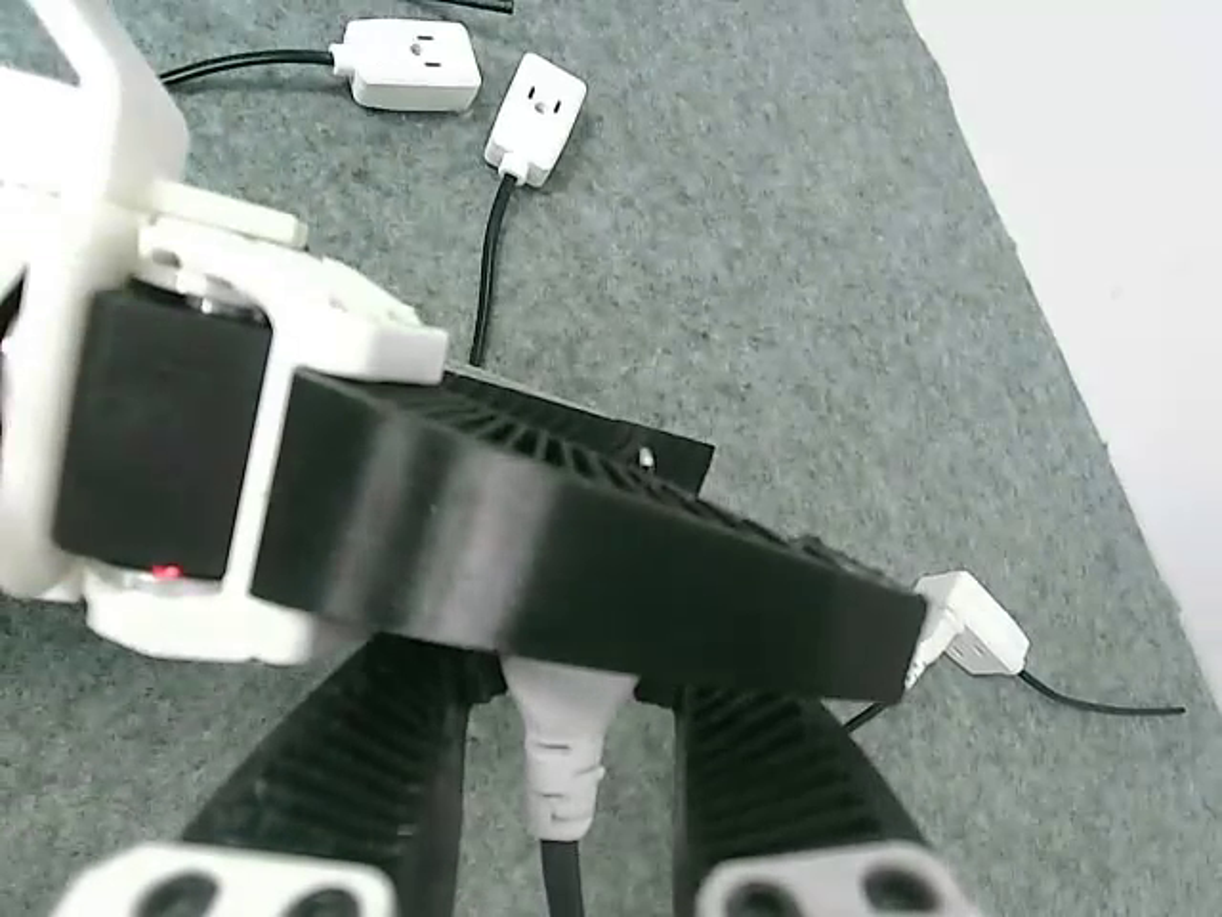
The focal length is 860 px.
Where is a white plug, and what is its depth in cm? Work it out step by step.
Location: (405, 65)
Endpoints: (335, 64), (476, 64)
Size in the image = 476 − 335 = 141 px
True size ≈ 5.5 cm
Distance = focal length × true size ÷ size in the image = 860 × 5.5 ÷ 141 = 33.5 cm
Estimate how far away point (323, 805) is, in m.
0.08
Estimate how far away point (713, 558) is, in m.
0.09
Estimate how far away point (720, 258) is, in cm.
40.4
